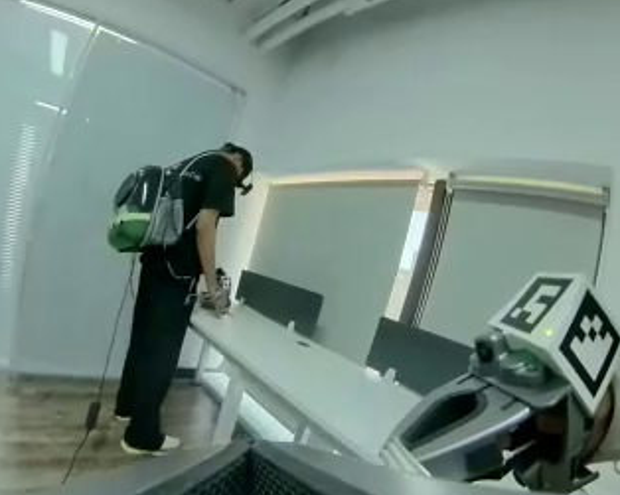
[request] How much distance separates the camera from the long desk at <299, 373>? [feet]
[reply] Along the camera's viewing axis, the long desk at <299, 373> is 3.1 ft out.
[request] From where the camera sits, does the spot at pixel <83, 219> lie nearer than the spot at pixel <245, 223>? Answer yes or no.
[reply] Yes
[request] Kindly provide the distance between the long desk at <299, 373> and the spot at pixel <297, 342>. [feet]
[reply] A straight line from the long desk at <299, 373> to the spot at pixel <297, 342> would be 1.4 ft long.
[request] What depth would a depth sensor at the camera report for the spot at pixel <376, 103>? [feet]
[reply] The estimated depth of the spot at pixel <376, 103> from the camera is 5.6 ft.
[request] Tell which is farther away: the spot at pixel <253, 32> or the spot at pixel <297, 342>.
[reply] Measured from the camera, the farther of the spot at pixel <253, 32> and the spot at pixel <297, 342> is the spot at pixel <253, 32>.
